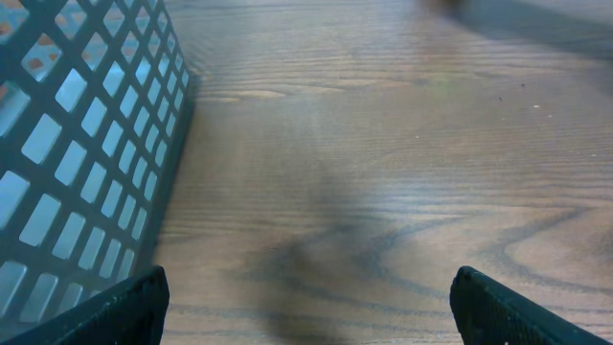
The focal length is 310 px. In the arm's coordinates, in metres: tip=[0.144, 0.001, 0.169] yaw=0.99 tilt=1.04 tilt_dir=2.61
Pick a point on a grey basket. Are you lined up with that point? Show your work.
Grey basket: pixel (97, 105)
Spot straight below the gripper: (327, 340)
Error right in the image ≈ -0.143 m
Error up in the image ≈ 0.125 m
Image right, in the arm's axes = (cos(yaw), sin(yaw)) = (cos(0.99), sin(0.99)) = (0.549, 0.836)
Image up, in the arm's axes = (-sin(yaw), cos(yaw)) = (-0.836, 0.549)
Move = error right × image right + error up × image up = -0.143 × (0.549, 0.836) + 0.125 × (-0.836, 0.549) = (-0.183, -0.051) m
New position = tip + move = (0.144, 0.001) + (-0.183, -0.051) = (-0.039, -0.050) m
Length of the move = √((-0.183)² + (-0.051)²) = 0.190 m
Lined up (within 0.02 m)? 0.190 ≥ 0.02, so no
